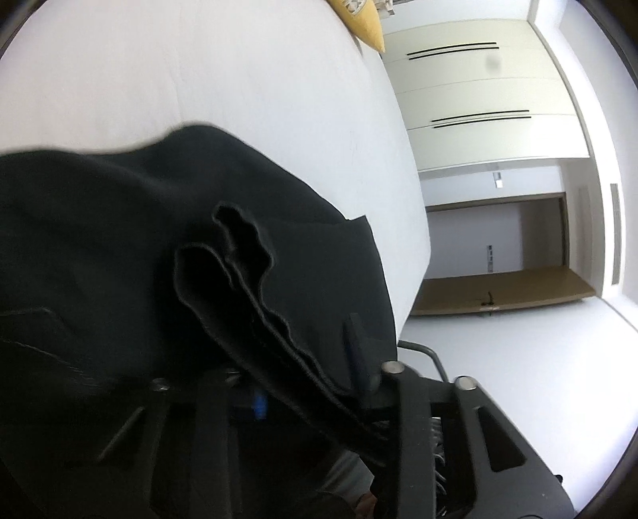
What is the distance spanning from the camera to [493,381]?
1401 mm

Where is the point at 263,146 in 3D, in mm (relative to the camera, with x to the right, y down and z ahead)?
(-42, -94, 184)

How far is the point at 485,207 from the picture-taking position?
2.37 meters

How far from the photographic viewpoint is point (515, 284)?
2.19 meters

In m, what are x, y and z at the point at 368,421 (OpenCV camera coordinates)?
(0.018, 0.055, 0.069)

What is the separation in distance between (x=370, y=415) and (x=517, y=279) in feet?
10.85

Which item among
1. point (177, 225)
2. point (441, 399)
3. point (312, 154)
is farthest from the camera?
point (312, 154)

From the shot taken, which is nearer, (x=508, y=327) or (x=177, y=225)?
(x=177, y=225)

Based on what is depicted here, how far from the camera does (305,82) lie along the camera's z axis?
10.19 inches

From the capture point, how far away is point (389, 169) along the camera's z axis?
1.950ft

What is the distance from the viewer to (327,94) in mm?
316

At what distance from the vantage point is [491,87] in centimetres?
162.1

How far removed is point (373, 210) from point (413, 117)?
2476 mm

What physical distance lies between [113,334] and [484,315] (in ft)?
9.24

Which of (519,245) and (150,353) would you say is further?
(519,245)

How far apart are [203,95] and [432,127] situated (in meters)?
2.75

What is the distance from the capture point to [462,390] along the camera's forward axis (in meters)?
0.07
